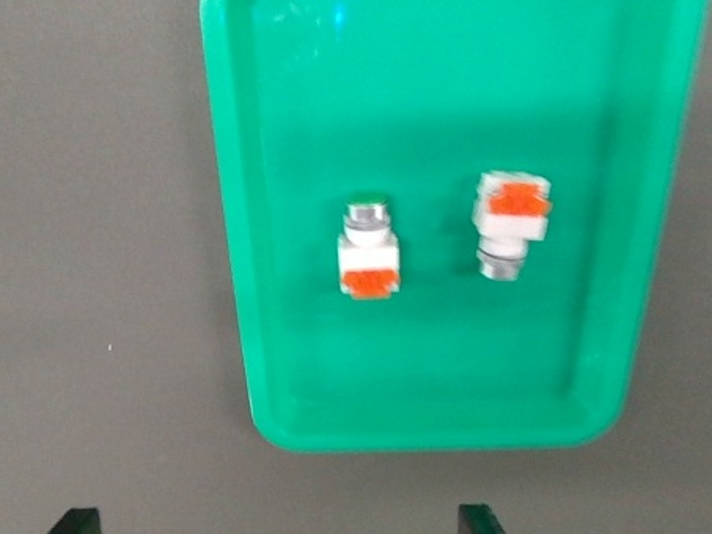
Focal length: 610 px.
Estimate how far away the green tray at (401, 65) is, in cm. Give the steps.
Actual size ≈ 26.4 cm
Edge pixels: (222, 191), (668, 191)
Size in the image = 668 − 222 = 446 px
Distance = focal length × actual size / size in the image = 610 × 26.4 / 446 = 36.1 cm
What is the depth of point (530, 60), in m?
0.352
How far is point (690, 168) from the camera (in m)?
0.377
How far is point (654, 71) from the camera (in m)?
0.333
